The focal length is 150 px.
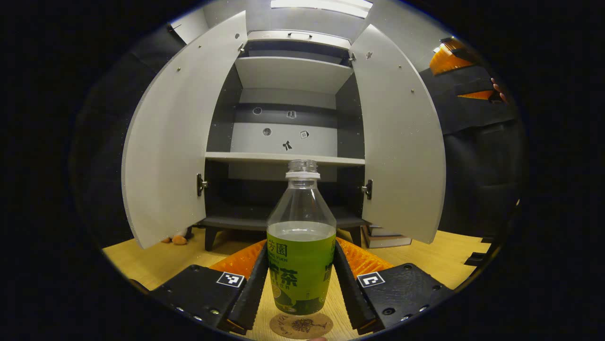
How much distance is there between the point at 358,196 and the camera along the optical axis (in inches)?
17.46

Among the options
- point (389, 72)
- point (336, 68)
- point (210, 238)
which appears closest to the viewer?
point (389, 72)

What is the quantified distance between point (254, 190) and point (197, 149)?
0.34m

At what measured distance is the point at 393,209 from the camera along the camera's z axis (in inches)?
11.28

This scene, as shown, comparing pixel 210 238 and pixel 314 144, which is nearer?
pixel 210 238

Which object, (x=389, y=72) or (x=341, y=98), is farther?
(x=341, y=98)

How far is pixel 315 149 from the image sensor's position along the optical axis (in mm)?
654

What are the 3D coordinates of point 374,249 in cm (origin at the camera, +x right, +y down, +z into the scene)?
(25.4, 30.6, 42.5)

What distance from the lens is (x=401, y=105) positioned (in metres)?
0.25

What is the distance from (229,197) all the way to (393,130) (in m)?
0.64

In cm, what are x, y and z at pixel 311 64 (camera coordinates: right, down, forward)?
(3.5, -47.6, 44.2)

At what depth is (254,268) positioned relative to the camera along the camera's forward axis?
0.09 meters

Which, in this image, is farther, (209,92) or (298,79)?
(298,79)

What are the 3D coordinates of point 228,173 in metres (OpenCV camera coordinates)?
(-0.304, 0.002, 0.574)

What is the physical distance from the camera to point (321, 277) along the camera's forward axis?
0.10m

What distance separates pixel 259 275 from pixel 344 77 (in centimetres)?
73.0

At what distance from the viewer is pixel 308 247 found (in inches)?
3.71

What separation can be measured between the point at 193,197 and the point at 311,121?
0.57 m

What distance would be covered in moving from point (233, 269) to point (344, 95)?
2.315ft

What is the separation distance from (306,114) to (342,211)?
0.49 m

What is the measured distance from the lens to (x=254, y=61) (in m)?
0.41

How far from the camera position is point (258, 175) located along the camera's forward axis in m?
0.60

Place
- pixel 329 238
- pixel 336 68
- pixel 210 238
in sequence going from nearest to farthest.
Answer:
pixel 329 238, pixel 210 238, pixel 336 68
